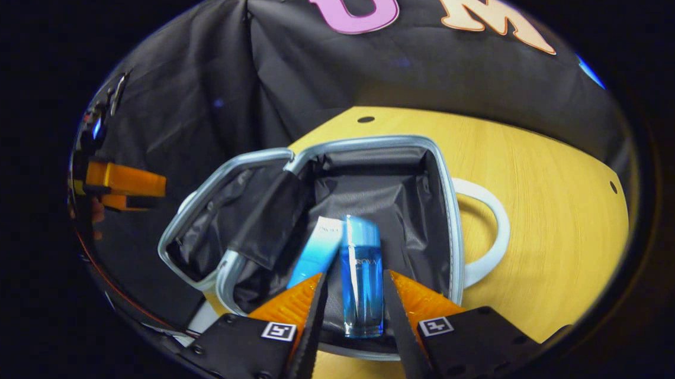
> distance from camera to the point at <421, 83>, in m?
0.443 m.
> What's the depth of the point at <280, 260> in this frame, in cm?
23.7 cm.
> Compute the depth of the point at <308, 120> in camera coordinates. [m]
0.839 m.
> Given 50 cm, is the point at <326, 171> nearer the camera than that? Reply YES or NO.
YES.
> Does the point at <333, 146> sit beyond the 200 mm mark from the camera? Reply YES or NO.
YES.
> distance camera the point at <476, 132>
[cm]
38.2 cm.
